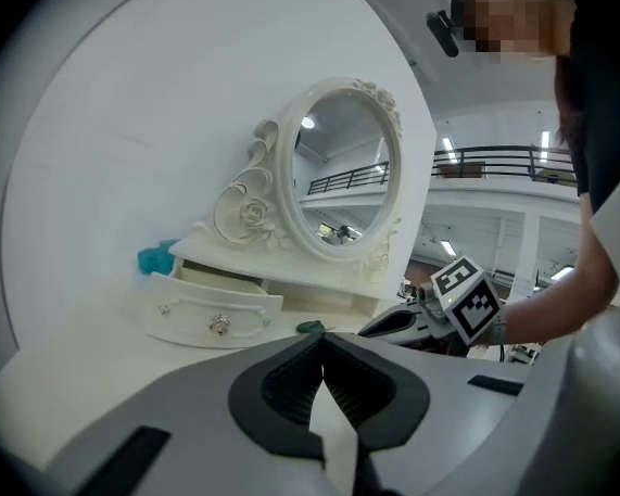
Say the depth of the spot at pixel (463, 310).
12.8 centimeters
dist the spot at pixel (239, 183) to the spot at pixel (432, 231)?
449.8 centimeters
The spot at pixel (192, 190) and the spot at pixel (300, 252): distance?
31.1 centimeters
Q: distance between the spot at pixel (250, 109) and the spot at pixel (463, 310)?
58.5 centimeters
Depth to the spot at pixel (432, 231), please.
348.7 centimeters
